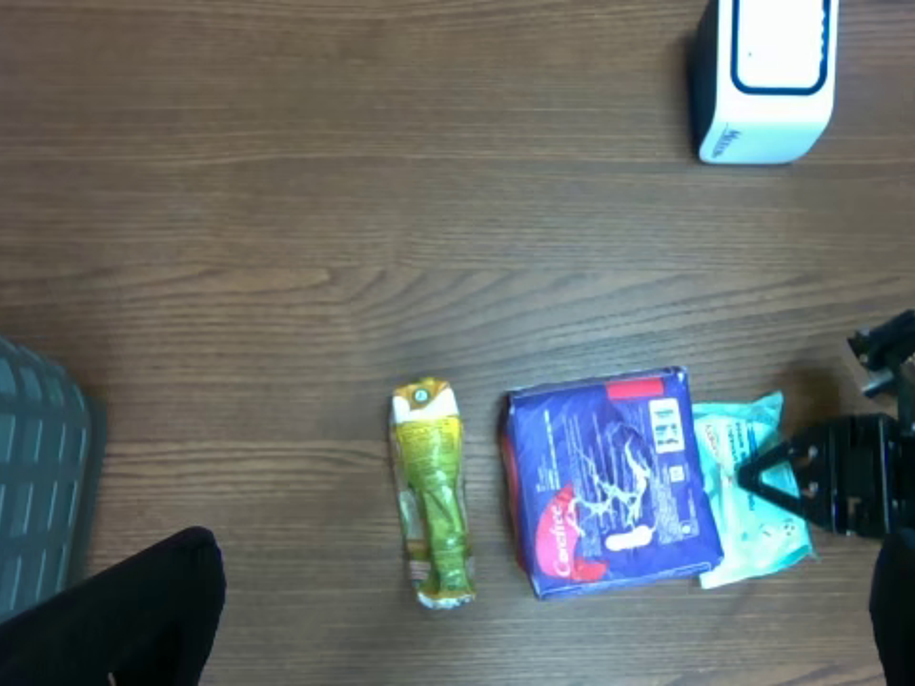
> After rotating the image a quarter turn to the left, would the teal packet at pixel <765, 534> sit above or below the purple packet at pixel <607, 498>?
Above
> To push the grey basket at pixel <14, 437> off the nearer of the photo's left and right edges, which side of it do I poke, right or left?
Right
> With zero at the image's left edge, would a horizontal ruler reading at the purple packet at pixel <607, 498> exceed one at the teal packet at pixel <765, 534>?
No
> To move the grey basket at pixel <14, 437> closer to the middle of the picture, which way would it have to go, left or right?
Right
